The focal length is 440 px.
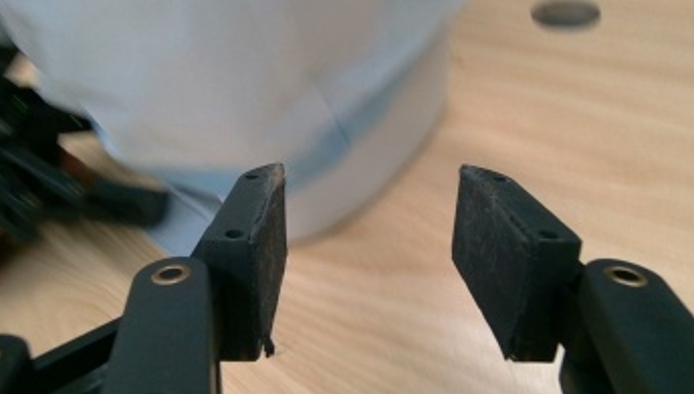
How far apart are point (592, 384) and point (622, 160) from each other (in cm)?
21.5

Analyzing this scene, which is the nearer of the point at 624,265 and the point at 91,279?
the point at 624,265

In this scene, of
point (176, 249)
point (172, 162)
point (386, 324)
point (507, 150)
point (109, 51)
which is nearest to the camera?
point (109, 51)

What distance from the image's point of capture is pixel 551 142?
0.853ft

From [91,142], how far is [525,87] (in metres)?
0.319

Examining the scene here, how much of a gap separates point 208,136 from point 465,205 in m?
0.096

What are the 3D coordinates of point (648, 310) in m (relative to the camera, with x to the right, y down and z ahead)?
(0.042, 0.016, 0.062)

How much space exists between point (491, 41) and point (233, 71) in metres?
0.260

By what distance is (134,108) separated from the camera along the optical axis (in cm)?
14.4

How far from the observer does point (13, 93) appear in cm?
21.7

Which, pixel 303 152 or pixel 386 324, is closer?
pixel 303 152

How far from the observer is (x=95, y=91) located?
0.140m

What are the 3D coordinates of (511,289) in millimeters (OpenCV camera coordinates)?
(29, 17, 79)

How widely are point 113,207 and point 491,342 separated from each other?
0.194 meters

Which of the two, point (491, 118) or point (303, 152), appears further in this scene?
point (491, 118)

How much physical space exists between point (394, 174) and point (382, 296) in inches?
2.77

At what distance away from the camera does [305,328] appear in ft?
0.689

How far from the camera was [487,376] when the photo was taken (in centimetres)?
18.4

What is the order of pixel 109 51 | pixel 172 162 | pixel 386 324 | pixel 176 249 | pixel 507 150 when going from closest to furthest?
pixel 109 51
pixel 172 162
pixel 386 324
pixel 176 249
pixel 507 150

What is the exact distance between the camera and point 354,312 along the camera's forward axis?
0.211 meters

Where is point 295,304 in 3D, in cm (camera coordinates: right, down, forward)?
(-2.6, 5.3, 21.8)

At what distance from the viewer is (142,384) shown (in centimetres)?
5.0

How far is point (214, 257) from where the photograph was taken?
0.241 feet
